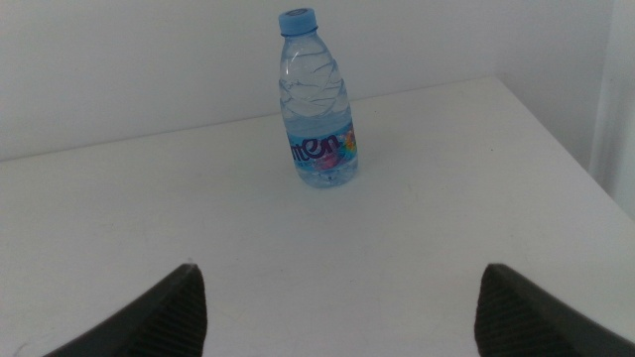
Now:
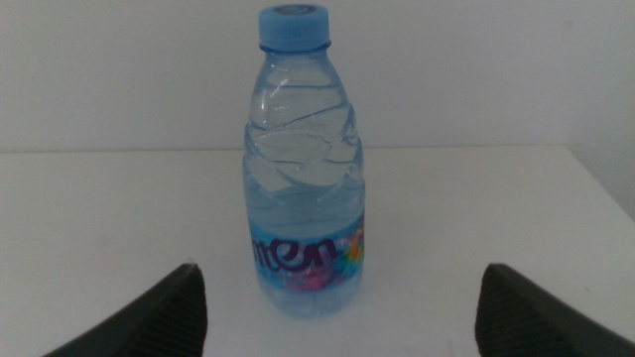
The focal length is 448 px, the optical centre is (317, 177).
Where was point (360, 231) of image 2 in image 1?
[351, 132]
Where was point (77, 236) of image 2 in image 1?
[180, 176]
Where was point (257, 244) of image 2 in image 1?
[294, 147]
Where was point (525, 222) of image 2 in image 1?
[461, 124]
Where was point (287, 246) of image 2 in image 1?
[311, 142]
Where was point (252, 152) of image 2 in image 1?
[285, 93]
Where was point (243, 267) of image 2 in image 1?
[287, 174]
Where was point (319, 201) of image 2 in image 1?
[324, 114]
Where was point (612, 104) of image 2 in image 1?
[523, 39]
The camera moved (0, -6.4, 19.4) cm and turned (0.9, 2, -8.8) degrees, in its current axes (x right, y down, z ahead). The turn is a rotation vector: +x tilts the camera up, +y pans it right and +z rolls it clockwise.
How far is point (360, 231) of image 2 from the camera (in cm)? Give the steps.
Match in image 1: (351, 132)
Lens distortion: small
Without the rotation = (351, 132) rotated by (-0.9, -2, 8.8) degrees = (341, 144)
Disparity in y = 144 - 231 = -87 px
Pixels from centre = 144 - 177 = -33 px
Depth = (focal length * move down - pixels from centre * move ahead) / disparity = (448 * (-6.4) - (-33) * 19.4) / (-87) = (-2867.2 - (-640.2)) / (-87) = -2227 / (-87) = 25.6 cm
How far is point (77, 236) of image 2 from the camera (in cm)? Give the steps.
Match in image 1: (180, 176)
Lens distortion: small
Without the rotation = (180, 176) rotated by (-0.9, -2, 8.8) degrees = (164, 161)
Disparity in x = 164 - 77 = 87 px
Pixels from centre = 164 - 317 = -153 px
Depth = (focal length * move right - pixels from centre * move ahead) / disparity = (448 * 0 - (-153) * 19.4) / 87 = (0 - (-2968.2)) / 87 = 2968.2 / 87 = 34.1 cm
